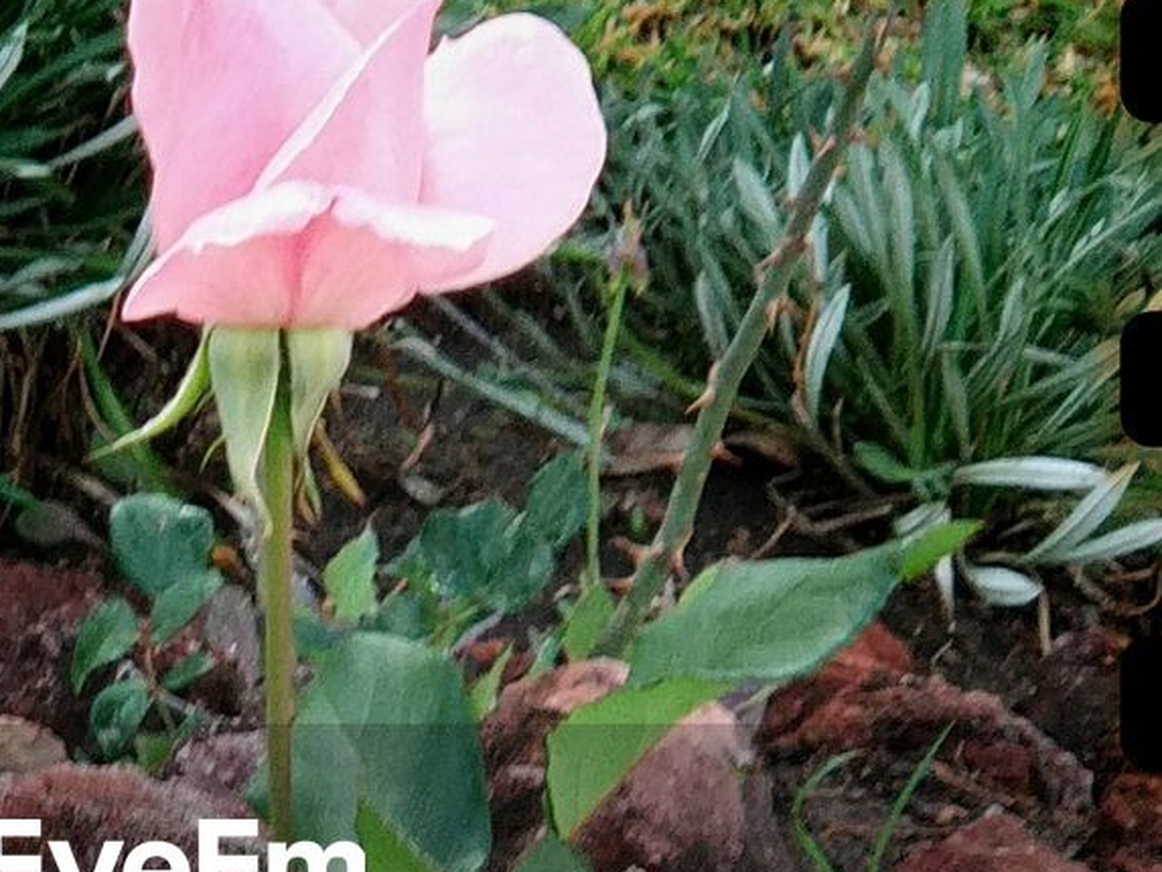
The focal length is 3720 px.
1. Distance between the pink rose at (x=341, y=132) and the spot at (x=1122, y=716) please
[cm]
about 32.6 cm
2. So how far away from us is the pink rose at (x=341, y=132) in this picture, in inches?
about 23.6 in
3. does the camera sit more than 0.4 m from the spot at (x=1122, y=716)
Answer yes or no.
yes
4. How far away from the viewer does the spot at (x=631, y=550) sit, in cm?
about 87.5 cm
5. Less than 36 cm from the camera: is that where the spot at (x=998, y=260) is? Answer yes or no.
no
